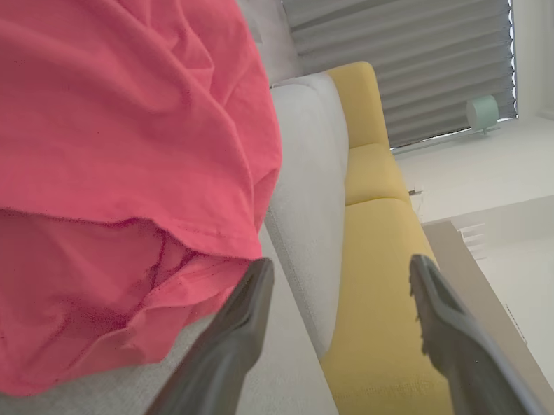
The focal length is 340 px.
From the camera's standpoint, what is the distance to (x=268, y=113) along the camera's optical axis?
24.8cm

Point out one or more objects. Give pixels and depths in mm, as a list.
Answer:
- red garment (66, 146): 157 mm

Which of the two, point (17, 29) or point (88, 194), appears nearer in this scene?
point (17, 29)

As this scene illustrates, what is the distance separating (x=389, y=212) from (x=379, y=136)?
145.9 cm

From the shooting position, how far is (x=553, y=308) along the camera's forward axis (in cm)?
132.1

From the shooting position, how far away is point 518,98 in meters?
3.23

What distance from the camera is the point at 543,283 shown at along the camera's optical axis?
1.48 metres

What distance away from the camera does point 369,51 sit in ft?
11.07

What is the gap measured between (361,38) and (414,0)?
57.9cm

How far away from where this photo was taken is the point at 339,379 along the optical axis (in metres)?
0.75

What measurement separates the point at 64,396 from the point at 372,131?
2833mm

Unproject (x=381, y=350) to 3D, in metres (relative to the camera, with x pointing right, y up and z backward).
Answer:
(0.247, -0.346, -0.769)

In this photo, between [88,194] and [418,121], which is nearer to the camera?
[88,194]

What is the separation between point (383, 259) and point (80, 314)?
3.557 feet

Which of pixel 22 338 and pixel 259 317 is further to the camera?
pixel 22 338

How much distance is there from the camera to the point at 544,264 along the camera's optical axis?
1594 millimetres

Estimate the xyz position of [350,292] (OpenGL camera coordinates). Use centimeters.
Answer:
(22.5, -26.4, -102.2)

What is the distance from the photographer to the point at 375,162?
2.24 m
